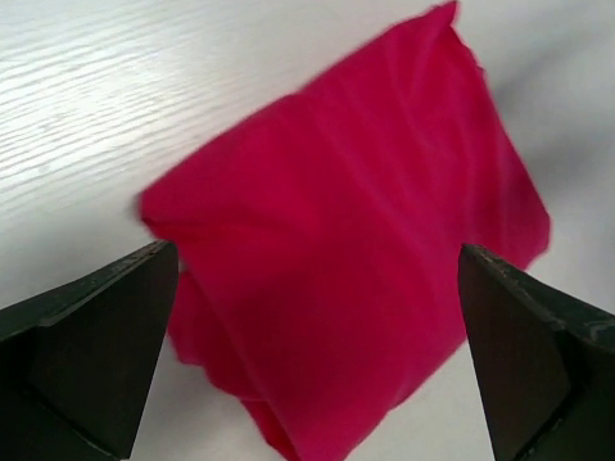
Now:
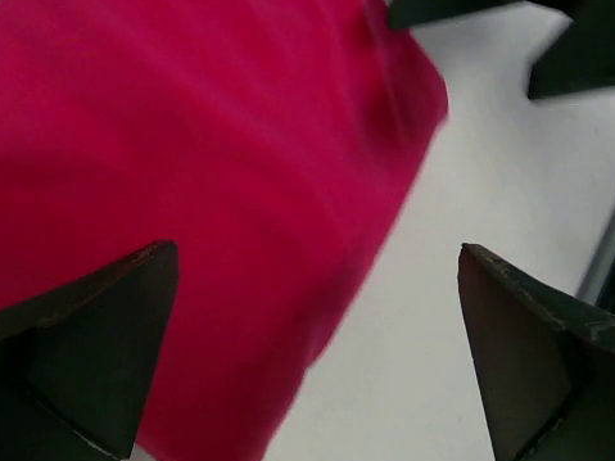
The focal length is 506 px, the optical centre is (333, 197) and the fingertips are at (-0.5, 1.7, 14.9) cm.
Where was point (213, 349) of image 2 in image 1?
[322, 374]
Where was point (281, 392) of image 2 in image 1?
[366, 420]
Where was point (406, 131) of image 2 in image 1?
[509, 253]
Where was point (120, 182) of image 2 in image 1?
[298, 240]
